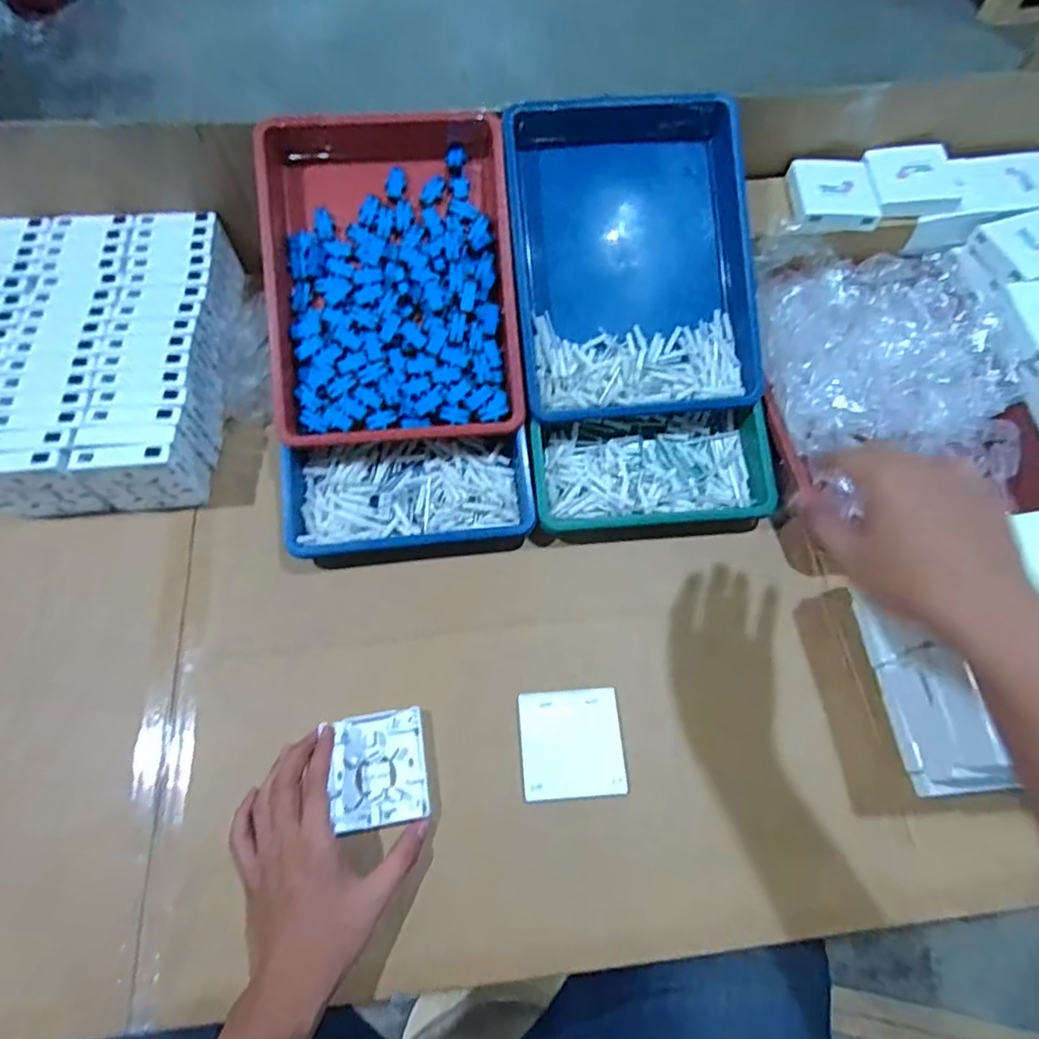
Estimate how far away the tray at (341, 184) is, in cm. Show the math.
Endpoints: (391, 115), (391, 443)
Real size: about 32.0 cm
Size in the image = 443 - 115 = 328 px
Focal length: about 590 px
Distance = focal length * real size / size in the image = 590 * 32.0 / 328 = 57.6 cm
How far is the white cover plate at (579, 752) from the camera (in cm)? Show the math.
Endpoints: (572, 689), (572, 799)
Real size: about 9.5 cm
Size in the image = 799 - 689 = 110 px
Distance = focal length * real size / size in the image = 590 * 9.5 / 110 = 51.0 cm
